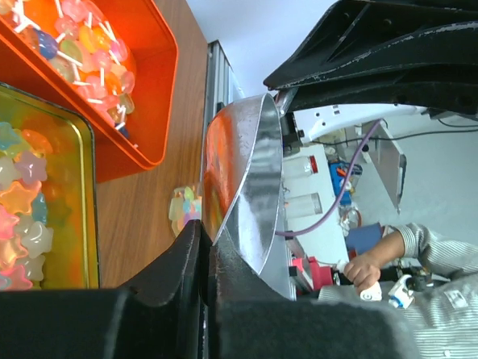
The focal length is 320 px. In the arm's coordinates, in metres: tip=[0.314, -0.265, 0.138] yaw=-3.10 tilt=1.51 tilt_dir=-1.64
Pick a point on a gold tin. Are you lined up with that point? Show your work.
Gold tin: at (70, 267)
Spot straight below the gripper: (36, 262)
Gap right in the picture ≈ 0.012 m
Gap up in the picture ≈ -0.001 m
Picture right, in the arm's axes = (cos(yaw), sin(yaw)) = (cos(-3.10), sin(-3.10)) = (-0.999, -0.042)
Picture up, in the arm's axes = (-sin(yaw), cos(yaw)) = (0.042, -0.999)
Move = gap right × picture right + gap up × picture up = 0.012 × (-0.999, -0.042) + (-0.001) × (0.042, -0.999) = (-0.012, 0.000) m
Goal = tip + move = (0.314, -0.265) + (-0.012, 0.000) = (0.302, -0.265) m
Length of the move = √((-0.012)² + 0.000²) = 0.012 m
Lined up (within 0.02 m)? 0.012 < 0.02, so yes
